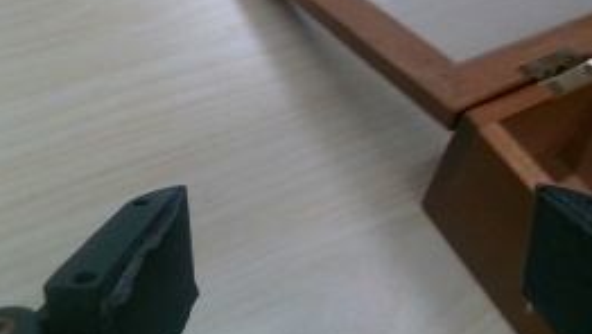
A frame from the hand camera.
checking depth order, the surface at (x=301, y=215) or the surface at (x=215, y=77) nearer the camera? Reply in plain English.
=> It looks like the surface at (x=301, y=215) is nearer.
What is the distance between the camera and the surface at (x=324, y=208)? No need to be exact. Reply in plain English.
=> The depth is 18 centimeters.
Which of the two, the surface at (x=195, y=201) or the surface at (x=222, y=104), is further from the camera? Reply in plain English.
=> I think the surface at (x=222, y=104).
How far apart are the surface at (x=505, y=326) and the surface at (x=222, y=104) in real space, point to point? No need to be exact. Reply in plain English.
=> roughly 14 centimeters
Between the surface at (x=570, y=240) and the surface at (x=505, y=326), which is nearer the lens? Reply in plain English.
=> Going with the surface at (x=570, y=240).
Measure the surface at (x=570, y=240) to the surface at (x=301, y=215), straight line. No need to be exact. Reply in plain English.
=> Around 11 centimeters, point to point.
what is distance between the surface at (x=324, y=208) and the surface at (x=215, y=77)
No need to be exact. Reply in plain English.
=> Just about 8 centimeters.
